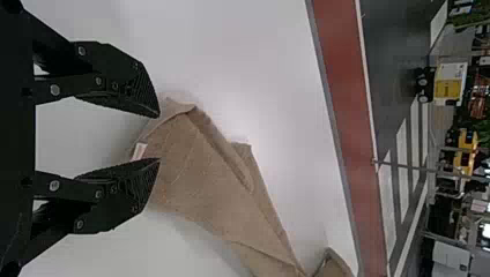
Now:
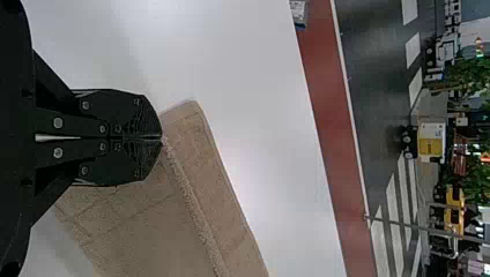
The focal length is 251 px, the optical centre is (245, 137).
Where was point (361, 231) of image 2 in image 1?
[368, 175]
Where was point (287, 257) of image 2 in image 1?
[284, 193]
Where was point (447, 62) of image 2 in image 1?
out of view
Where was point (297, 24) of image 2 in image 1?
out of view
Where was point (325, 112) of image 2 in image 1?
[335, 54]
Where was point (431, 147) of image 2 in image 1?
[448, 89]
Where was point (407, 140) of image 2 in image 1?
[423, 82]
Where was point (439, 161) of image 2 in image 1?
[456, 103]
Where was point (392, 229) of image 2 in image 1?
[400, 172]
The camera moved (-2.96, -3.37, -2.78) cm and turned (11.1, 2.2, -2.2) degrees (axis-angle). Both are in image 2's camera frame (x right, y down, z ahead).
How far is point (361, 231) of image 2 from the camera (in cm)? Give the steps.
Same point in image 1: (368, 175)
Lens distortion: small
Corrected for the turn = (368, 175) rotated by (-11.1, -2.2, 2.2) degrees = (360, 230)
Shift in x = 360 - 361 = -1 px, too small to triangulate
Depth ~ 321.9 cm
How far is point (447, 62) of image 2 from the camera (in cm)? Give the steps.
Same point in image 1: out of view, so can't triangulate
Depth ~ 742.1 cm
